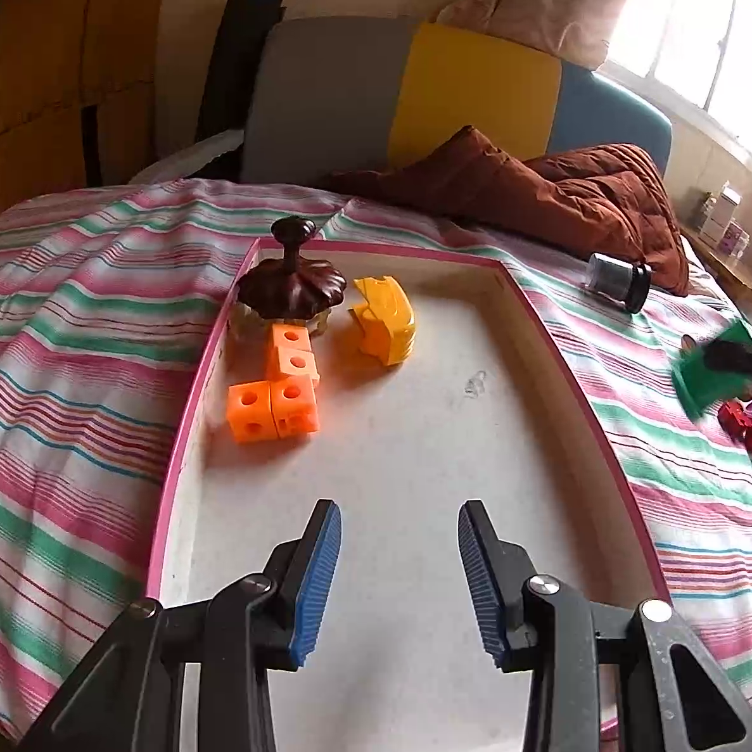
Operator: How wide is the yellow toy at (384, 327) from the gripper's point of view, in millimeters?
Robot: Approximately 33 millimeters.
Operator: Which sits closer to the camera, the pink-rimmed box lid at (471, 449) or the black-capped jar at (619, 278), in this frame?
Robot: The pink-rimmed box lid is nearer.
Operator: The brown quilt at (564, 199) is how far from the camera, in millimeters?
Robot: I'd estimate 381 millimeters.
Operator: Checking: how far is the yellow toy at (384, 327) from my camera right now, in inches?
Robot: Around 8.0 inches.
